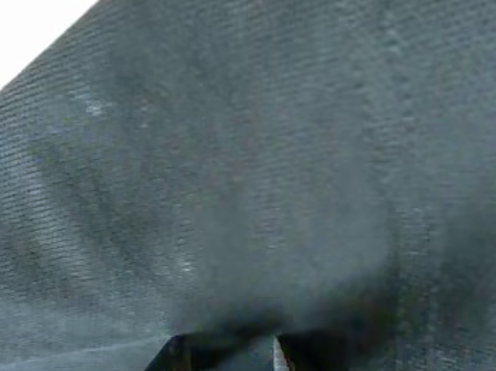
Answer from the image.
the cloth at (265, 163) height off gripper centerline, wrist view ... 1.6 inches up
the cloth at (265, 163) depth value ... 3.3 inches
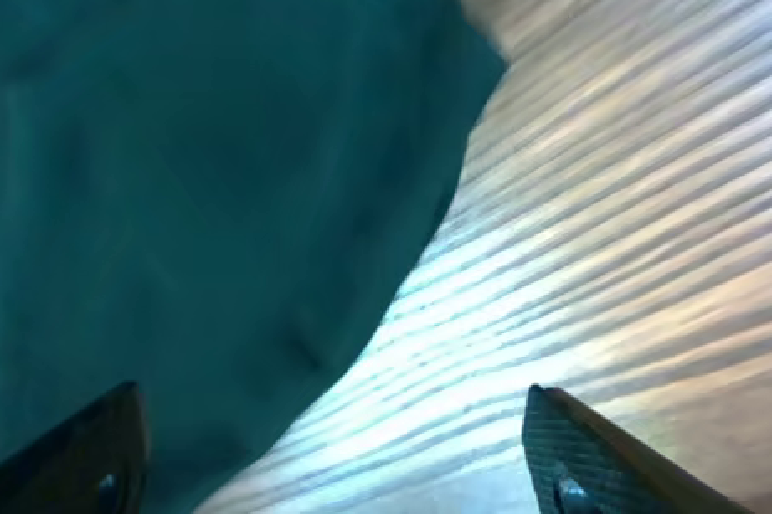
the cloth at (146, 121) height off gripper centerline, wrist view ... 0.8 inches up
the cloth at (146, 121) depth value ... 7.5 inches
